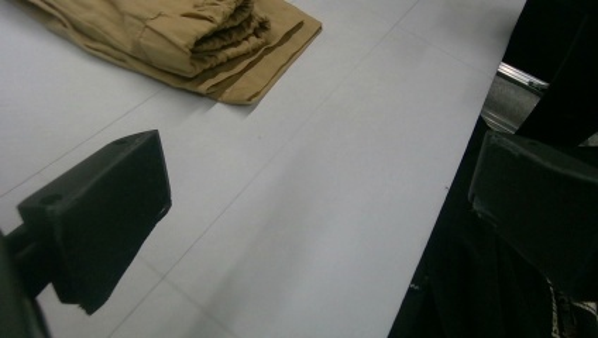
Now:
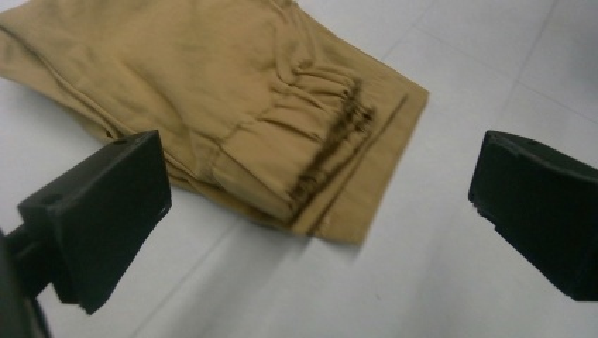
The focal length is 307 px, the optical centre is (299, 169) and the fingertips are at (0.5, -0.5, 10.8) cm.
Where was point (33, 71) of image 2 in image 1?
out of view
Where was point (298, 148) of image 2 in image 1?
[199, 25]
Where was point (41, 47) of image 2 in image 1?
out of view
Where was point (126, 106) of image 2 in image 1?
[78, 5]
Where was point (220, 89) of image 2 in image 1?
out of view
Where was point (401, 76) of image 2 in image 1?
[300, 11]
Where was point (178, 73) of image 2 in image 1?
out of view
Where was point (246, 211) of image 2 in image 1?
[167, 79]
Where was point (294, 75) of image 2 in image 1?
out of view
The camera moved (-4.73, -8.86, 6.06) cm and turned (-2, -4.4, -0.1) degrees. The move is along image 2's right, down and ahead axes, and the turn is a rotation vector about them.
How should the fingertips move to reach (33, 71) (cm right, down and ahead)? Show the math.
In image 1: out of view, so can't triangulate
Depth ~ 15.7 cm
Right of the camera = (x - centre x) * depth / focal length = (33 - 299) * 15.7 / 307 = -13.6 cm
Down from the camera = (y - centre y) * depth / focal length = (71 - 169) * 15.7 / 307 = -5.0 cm
From the fingertips = (right, down, depth) - fingertips = (-13.6, -5.0, 15.7) - (0.5, -0.5, 10.8) = (-14.1, -4.5, 4.9) cm
Between the fingers? no
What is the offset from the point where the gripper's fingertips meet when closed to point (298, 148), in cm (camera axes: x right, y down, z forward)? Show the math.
In image 1: (199, 25)
Lens distortion: small
With the camera's turn undone = (199, 25) rotated by (2, 4.4, 0.1) degrees = (223, 15)
Disparity in y = 15 - 148 = -133 px
Pixels from centre = 15 - 169 = -154 px
Depth = (focal length * move down - pixels from centre * move ahead) / disparity = (307 * (-8.86) - (-154) * 6.06) / (-133) = (-2720.02 - (-933.24)) / (-133) = -1786.78 / (-133) = 13.4 cm
Right of the camera = (x - centre x) * depth / focal length = (298 - 299) * 13.4 / 307 = 0.0 cm
Down from the camera = (y - centre y) * depth / focal length = (148 - 169) * 13.4 / 307 = -0.9 cm
From the fingertips = (right, down, depth) - fingertips = (0.0, -0.9, 13.4) - (0.5, -0.5, 10.8) = (-0.5, -0.4, 2.6) cm
Between the fingers? no
